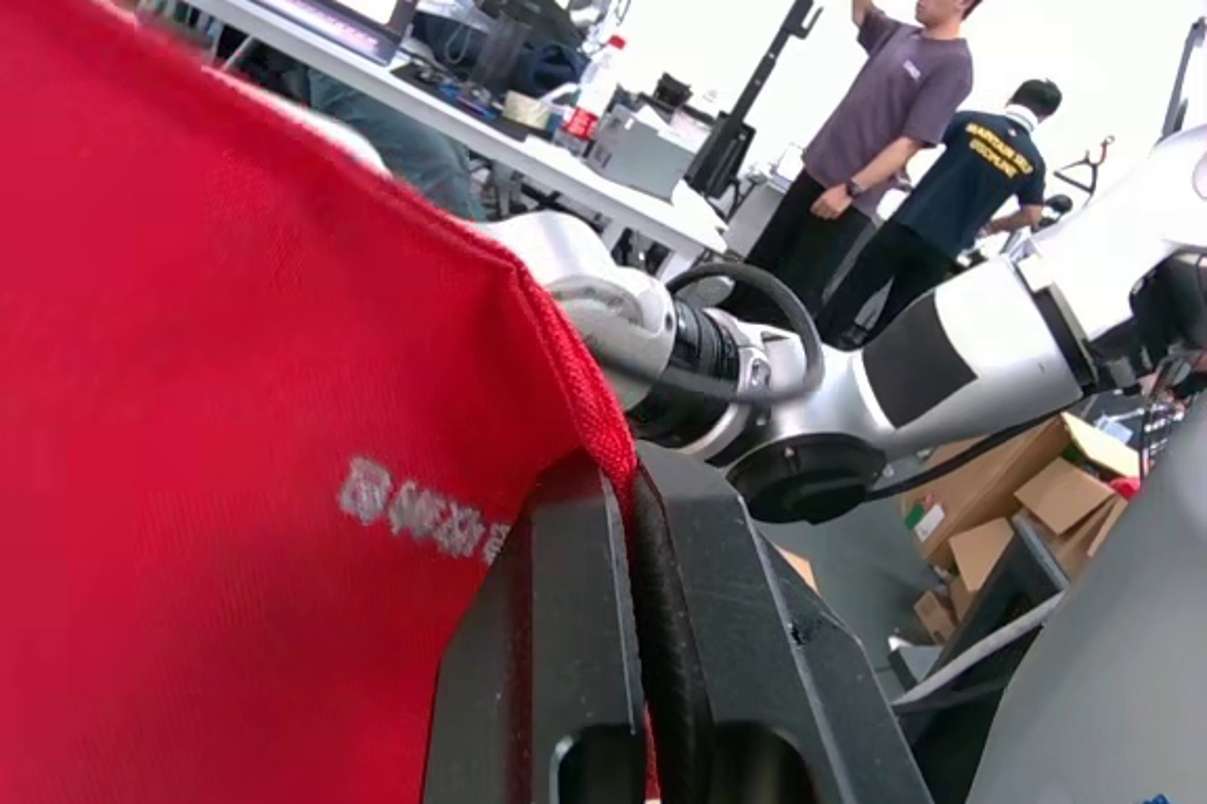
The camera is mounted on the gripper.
Toward which side of the frame must the red pouch be moved to get to the black strip? Say left or right.
Answer:
Right
Is the red pouch farther from or closer to the camera than the black strip? State which.
Answer:
Closer
Looking at the gripper camera image, is the black strip narrower than 20mm? Reply YES or NO.
Answer:
NO
